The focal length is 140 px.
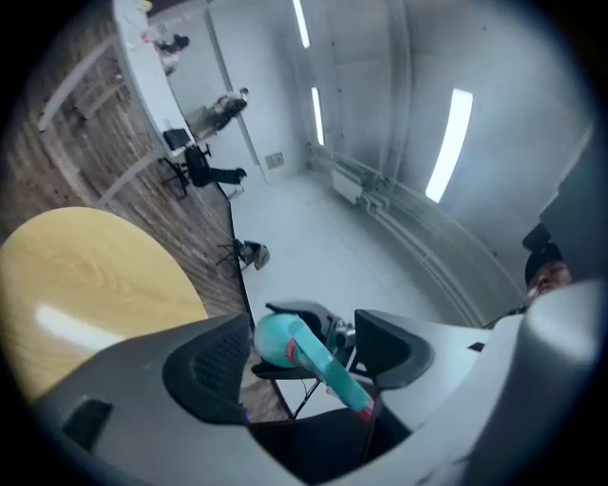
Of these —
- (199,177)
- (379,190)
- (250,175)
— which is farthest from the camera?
(250,175)

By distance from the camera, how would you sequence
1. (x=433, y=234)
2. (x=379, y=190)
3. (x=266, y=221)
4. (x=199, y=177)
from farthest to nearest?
(x=266, y=221) → (x=379, y=190) → (x=433, y=234) → (x=199, y=177)

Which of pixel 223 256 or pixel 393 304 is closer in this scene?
pixel 393 304

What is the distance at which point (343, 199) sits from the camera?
360.2 centimetres

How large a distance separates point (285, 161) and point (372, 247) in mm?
4162

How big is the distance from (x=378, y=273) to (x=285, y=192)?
331.0 centimetres

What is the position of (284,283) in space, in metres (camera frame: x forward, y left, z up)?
(2.591, 0.376, -0.788)

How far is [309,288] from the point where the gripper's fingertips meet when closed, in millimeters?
2497

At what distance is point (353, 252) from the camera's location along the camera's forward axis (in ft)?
8.92

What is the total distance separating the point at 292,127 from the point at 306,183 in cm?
202.2

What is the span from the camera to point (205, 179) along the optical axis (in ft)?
6.39

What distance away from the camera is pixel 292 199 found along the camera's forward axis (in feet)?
12.75

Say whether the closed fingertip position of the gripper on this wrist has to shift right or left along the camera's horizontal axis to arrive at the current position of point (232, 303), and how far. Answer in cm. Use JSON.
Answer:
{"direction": "left", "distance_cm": 127.8}

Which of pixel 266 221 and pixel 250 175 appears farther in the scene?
pixel 250 175

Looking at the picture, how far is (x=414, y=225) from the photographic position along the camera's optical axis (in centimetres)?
257.2

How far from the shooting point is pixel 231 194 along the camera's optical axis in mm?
4536

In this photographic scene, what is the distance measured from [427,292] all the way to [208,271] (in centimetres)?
381.1

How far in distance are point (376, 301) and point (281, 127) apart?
5292 mm

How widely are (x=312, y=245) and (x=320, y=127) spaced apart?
3098mm

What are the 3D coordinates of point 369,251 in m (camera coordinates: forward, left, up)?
(2.689, -1.269, -0.198)

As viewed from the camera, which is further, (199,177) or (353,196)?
(353,196)

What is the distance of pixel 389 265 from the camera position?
2460 millimetres

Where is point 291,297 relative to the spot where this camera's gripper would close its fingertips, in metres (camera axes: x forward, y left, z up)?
(2.320, 0.248, -0.948)

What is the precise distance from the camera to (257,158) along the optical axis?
422.6cm

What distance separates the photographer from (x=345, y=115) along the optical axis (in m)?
2.55

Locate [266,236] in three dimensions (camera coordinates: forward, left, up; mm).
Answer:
(3271, 891, 100)

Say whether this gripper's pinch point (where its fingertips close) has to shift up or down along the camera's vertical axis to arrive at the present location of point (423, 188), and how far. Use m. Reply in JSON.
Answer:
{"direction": "up", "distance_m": 1.007}
